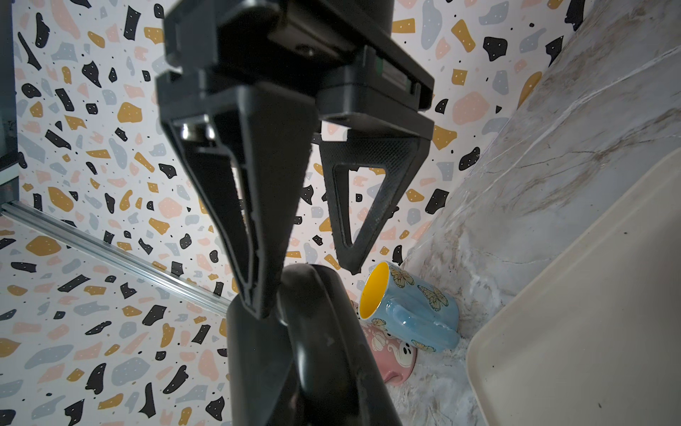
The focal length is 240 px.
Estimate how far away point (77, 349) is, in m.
0.503
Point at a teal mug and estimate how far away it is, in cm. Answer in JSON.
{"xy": [403, 305], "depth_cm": 29.1}
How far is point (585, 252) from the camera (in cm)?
21.5
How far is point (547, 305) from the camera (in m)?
0.226
